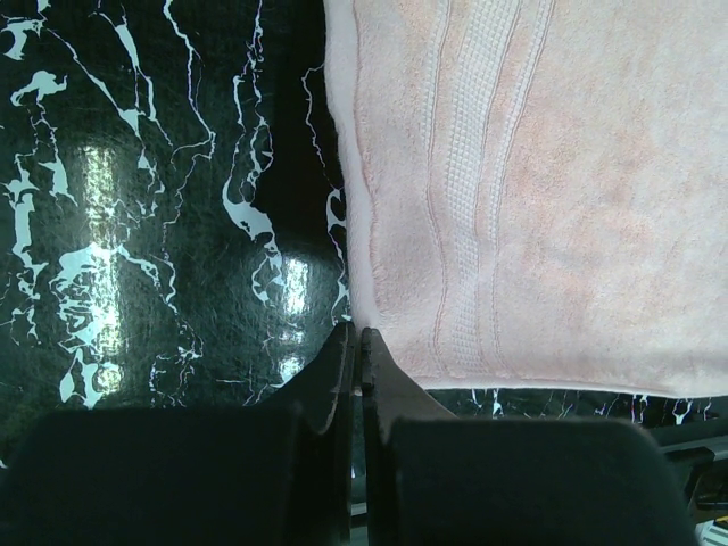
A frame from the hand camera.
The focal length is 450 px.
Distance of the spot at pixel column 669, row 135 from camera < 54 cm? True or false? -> true
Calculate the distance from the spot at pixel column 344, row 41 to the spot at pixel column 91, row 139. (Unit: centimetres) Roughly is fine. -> ~13 cm
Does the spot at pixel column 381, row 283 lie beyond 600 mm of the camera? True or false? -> false
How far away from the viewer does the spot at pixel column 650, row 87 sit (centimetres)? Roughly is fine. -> Maybe 29 cm.
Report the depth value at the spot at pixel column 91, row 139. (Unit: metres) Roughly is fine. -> It's 0.20 m away.
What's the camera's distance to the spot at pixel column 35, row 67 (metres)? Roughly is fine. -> Around 0.19 m.
